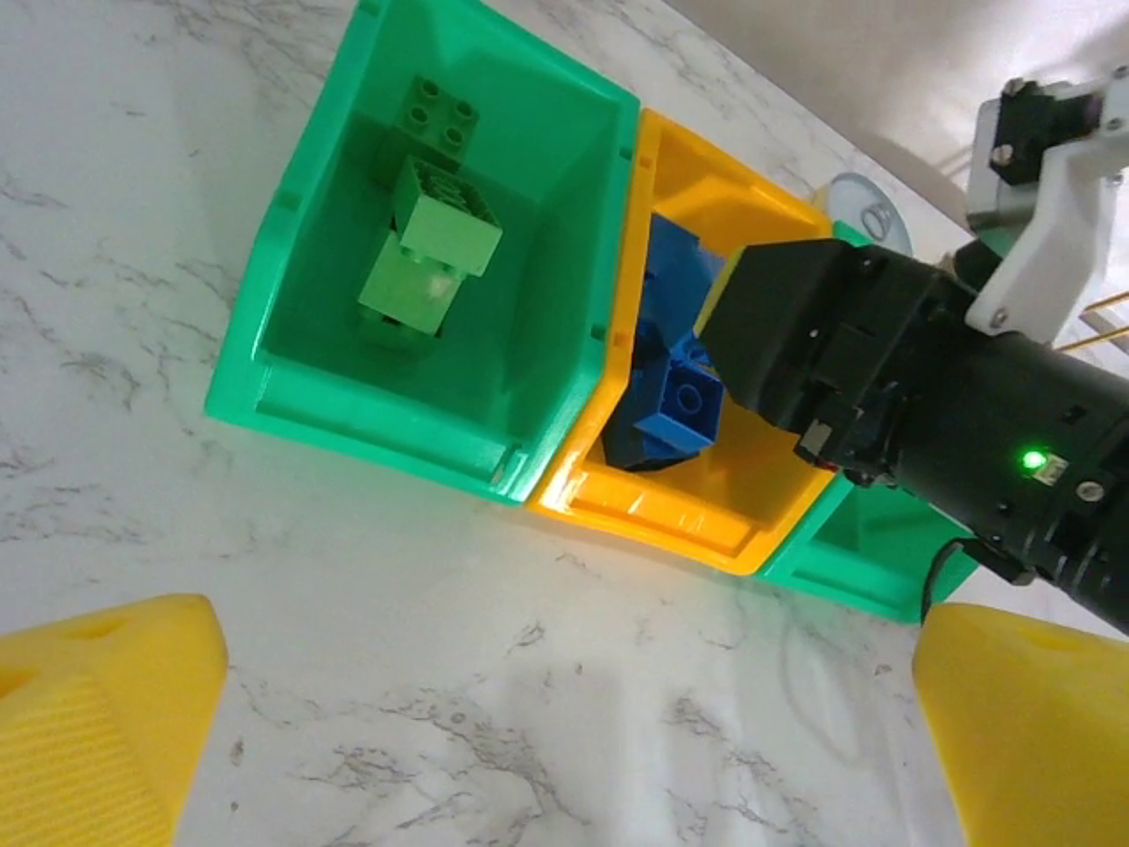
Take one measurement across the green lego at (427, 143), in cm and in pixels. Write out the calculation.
Real size ≈ 3.1 cm
Endpoints: (392, 125), (461, 160)
Size in pixels = √((461 - 392)² + (160 - 125)²) = 77 px
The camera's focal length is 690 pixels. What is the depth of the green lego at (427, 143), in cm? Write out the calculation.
Depth = focal length × real size / size in pixels = 690 × 3.1 / 77 = 27.8 cm
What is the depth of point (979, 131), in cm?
20.1
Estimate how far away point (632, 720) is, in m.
0.304
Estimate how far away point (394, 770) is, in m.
0.251
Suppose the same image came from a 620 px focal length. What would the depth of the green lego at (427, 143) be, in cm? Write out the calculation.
Depth = focal length × real size / size in pixels = 620 × 3.1 / 77 = 25.0 cm
